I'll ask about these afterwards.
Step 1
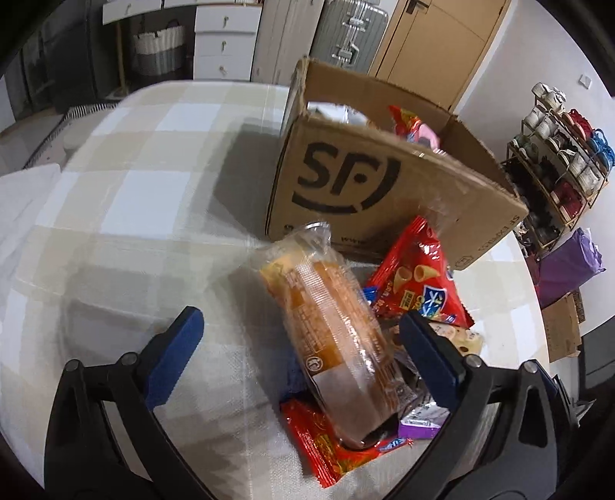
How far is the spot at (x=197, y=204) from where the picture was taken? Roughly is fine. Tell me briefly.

About 8 in.

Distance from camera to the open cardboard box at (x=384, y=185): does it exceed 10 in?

Nope.

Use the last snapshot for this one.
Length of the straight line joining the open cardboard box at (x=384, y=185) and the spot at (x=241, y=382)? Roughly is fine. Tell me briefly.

Straight line: 7 in.

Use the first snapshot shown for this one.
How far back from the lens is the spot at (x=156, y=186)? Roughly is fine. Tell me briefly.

About 8 in.

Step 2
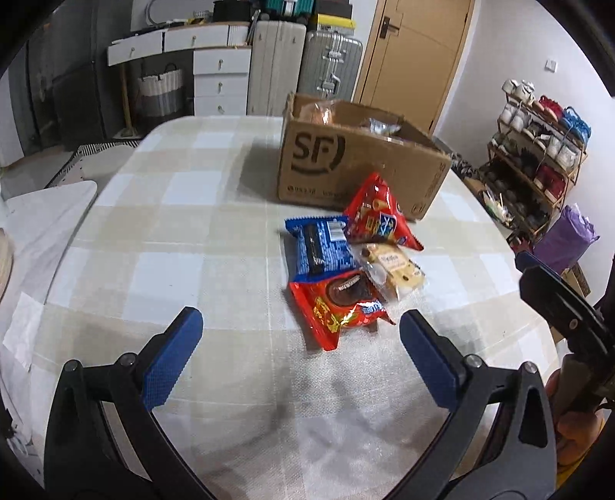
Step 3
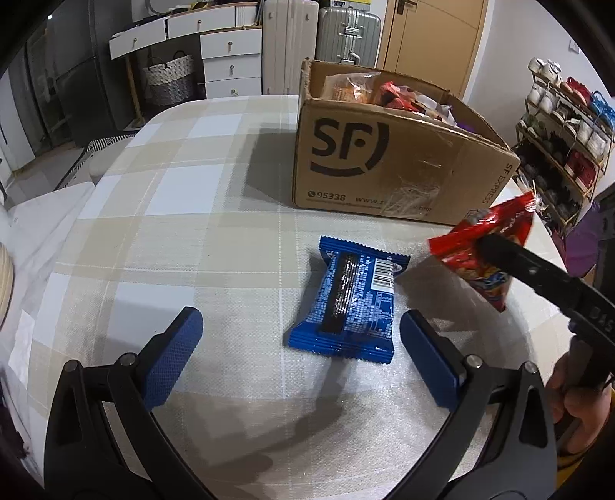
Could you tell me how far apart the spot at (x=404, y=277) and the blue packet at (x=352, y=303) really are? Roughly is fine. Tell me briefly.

Estimated: 3 in.

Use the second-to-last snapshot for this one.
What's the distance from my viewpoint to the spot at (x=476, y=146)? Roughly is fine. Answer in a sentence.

The spot at (x=476, y=146) sits about 75 in away.

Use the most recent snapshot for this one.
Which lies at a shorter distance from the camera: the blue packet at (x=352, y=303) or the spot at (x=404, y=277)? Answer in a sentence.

That would be the blue packet at (x=352, y=303).

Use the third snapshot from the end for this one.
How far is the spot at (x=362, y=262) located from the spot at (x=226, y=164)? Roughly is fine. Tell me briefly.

About 7 in apart.

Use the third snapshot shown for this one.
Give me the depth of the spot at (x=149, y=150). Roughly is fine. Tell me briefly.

Estimated at 13 in.

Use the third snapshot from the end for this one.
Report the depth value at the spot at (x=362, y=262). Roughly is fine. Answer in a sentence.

It's 9 in away.

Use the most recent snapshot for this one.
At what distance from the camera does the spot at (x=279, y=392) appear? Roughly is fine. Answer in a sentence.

It's roughly 6 in from the lens.

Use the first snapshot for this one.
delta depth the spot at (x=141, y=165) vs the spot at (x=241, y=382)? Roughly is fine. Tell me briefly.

3 in, approximately.

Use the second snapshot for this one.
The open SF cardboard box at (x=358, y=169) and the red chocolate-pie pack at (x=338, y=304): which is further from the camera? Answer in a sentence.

The open SF cardboard box is farther.

